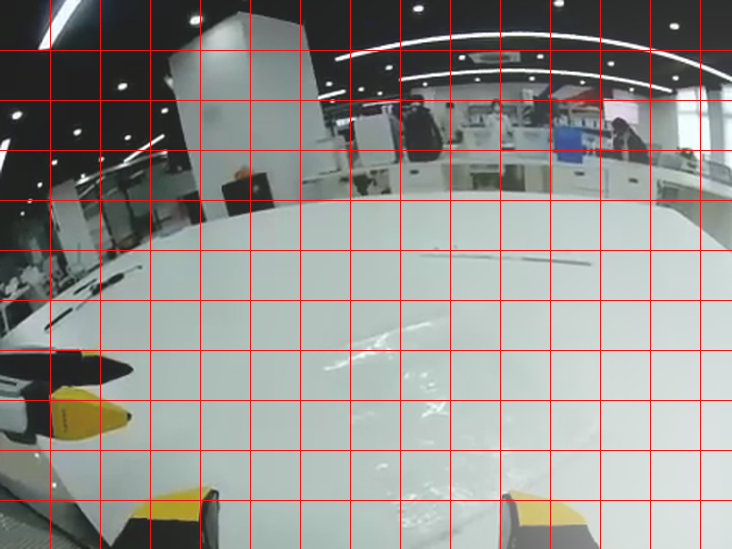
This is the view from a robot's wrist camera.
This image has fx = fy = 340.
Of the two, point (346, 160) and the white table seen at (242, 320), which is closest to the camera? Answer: white table seen at (242, 320)
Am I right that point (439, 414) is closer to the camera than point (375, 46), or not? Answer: Yes.
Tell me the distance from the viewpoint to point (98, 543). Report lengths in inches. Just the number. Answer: 5.8
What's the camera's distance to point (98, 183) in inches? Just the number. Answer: 154.7
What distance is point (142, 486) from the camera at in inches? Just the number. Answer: 8.3
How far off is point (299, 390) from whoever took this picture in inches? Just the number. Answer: 12.6
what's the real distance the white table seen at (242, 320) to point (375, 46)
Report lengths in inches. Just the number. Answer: 195.7
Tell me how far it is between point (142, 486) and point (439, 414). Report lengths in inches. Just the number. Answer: 10.7
